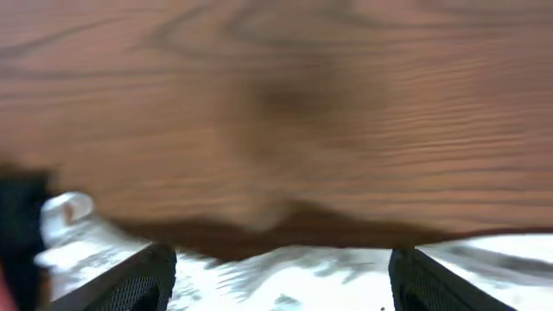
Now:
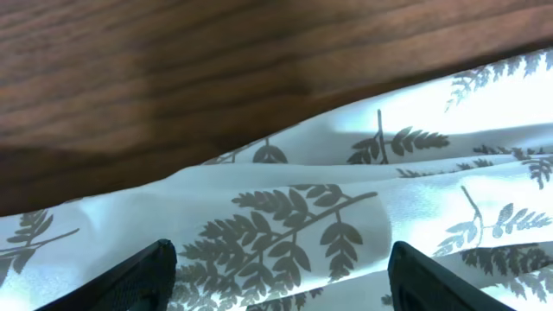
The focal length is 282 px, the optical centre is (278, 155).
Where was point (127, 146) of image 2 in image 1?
[365, 221]
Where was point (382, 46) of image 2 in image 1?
[511, 201]
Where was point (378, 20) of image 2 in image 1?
[509, 187]
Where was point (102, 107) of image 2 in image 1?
[357, 198]
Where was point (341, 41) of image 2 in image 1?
[488, 194]
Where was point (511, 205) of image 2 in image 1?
out of view
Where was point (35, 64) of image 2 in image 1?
[331, 171]
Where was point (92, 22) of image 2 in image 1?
[363, 158]
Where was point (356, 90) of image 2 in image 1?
[494, 220]
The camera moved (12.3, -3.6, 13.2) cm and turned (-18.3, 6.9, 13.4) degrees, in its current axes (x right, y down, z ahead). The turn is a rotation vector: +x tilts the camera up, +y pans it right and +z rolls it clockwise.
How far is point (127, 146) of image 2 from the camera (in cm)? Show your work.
Same point in image 1: (365, 221)
Lens distortion: small
Without the rotation = (365, 221) rotated by (18.3, -6.9, -13.4) degrees = (330, 113)
Disparity in x = 330 - 127 = 203 px
Pixels from centre = 330 - 278 = 52 px
Depth = (focal length · move right - pixels from centre · move ahead) / disparity = (282 · 12.3 - 52 · 13.2) / 203 = (3468.6 - 686.4) / 203 = 2782.2 / 203 = 13.7 cm
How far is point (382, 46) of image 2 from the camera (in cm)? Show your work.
Same point in image 1: (511, 201)
Lens distortion: small
Without the rotation = (511, 201) rotated by (18.3, -6.9, -13.4) degrees = (458, 62)
Disparity in x = 458 - 382 = 76 px
Pixels from centre = 458 - 278 = 180 px
Depth = (focal length · move right - pixels from centre · move ahead) / disparity = (282 · 12.3 - 180 · 13.2) / 76 = (3468.6 - 2376) / 76 = 1092.6 / 76 = 14.4 cm
